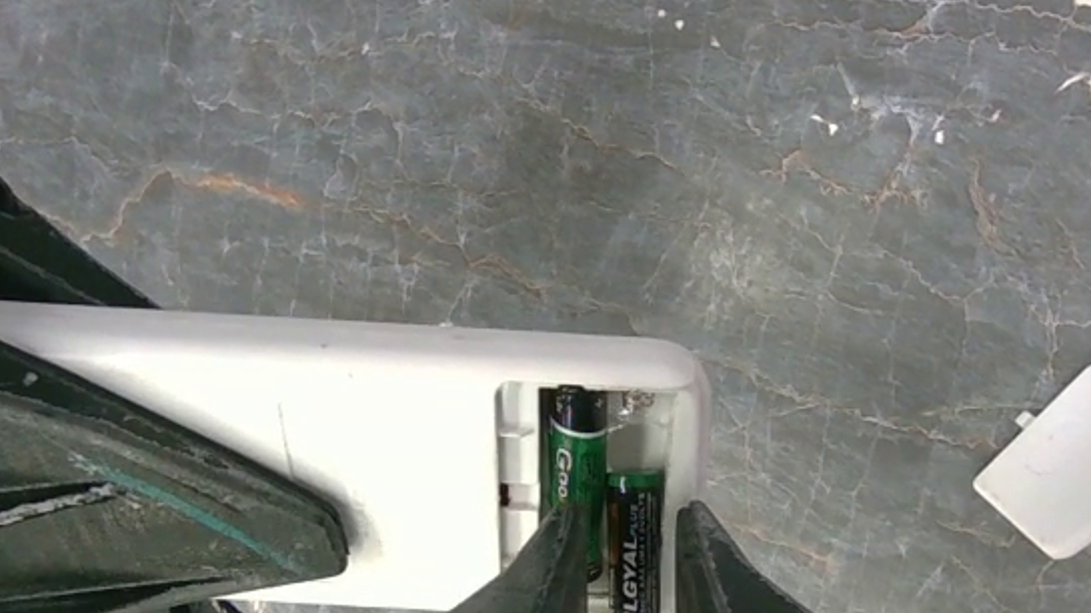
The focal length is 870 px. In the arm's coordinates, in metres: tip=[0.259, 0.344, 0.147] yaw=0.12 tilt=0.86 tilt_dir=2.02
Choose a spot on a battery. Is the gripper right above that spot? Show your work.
Battery: pixel (635, 485)
Spot straight below the gripper: (631, 516)
Offset right in the image ≈ 0.004 m
Offset up in the image ≈ 0.007 m
Image right, in the arm's axes = (cos(yaw), sin(yaw)) = (cos(0.12), sin(0.12)) = (0.993, 0.120)
Image up, in the arm's axes = (-sin(yaw), cos(yaw)) = (-0.120, 0.993)
Move = offset right · image right + offset up · image up = 0.004 · (0.993, 0.120) + 0.007 · (-0.120, 0.993) = (0.003, 0.007) m
New position = tip + move = (0.259, 0.344) + (0.003, 0.007) = (0.262, 0.351) m
Length of the move = √(0.003² + 0.007²) = 0.008 m
Lined up (within 0.02 m)? 0.008 < 0.02, so yes
